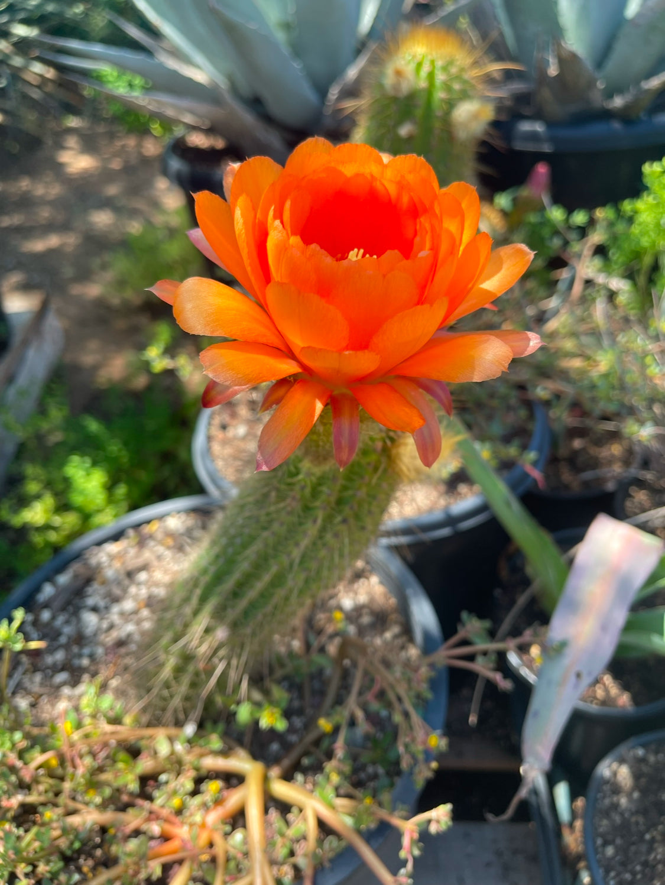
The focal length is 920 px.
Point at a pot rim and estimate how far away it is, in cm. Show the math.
Position in the image: (411, 525)
Endpoints: (196, 475), (522, 493)
Size in pixels = √((522 − 196)² + (493 − 475)²) = 326 px
Actual size ≈ 15.2 cm
Depth = focal length × actual size ÷ size in pixels = 920 × 15.2 ÷ 326 = 42.9 cm
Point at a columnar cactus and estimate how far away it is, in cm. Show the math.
Position in the image: (428, 101)
Endpoints: (414, 26), (444, 184)
Size in pixels = √((444 − 414)² + (184 − 26)²) = 161 px
Actual size ≈ 7.2 cm
Depth = focal length × actual size ÷ size in pixels = 920 × 7.2 ÷ 161 = 41.1 cm
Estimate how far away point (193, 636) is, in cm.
32.3
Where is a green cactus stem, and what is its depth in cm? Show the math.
Position in the image: (266, 567)
Endpoints: (149, 710), (383, 429)
Size in pixels = √((383 − 149)² + (710 − 429)²) = 366 px
Actual size ≈ 12.4 cm
Depth = focal length × actual size ÷ size in pixels = 920 × 12.4 ÷ 366 = 31.2 cm
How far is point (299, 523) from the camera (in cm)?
30.2
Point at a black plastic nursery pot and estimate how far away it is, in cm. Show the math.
Position in the image: (430, 535)
Endpoints: (196, 475), (504, 546)
Size in pixels = √((504 − 196)² + (546 − 475)²) = 316 px
Actual size ≈ 15.1 cm
Depth = focal length × actual size ÷ size in pixels = 920 × 15.1 ÷ 316 = 44.0 cm
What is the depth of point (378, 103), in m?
0.422
